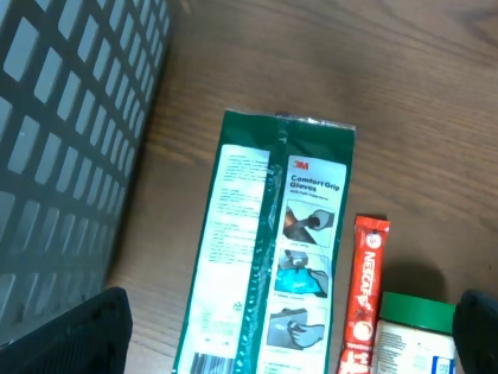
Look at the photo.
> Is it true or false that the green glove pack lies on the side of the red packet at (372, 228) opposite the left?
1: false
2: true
1: false
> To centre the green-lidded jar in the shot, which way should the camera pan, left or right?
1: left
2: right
2: right
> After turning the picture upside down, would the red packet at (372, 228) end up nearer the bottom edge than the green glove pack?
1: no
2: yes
2: yes
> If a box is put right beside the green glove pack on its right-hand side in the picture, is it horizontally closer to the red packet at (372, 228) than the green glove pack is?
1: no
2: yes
2: yes
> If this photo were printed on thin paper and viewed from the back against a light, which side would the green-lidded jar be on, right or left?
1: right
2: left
2: left
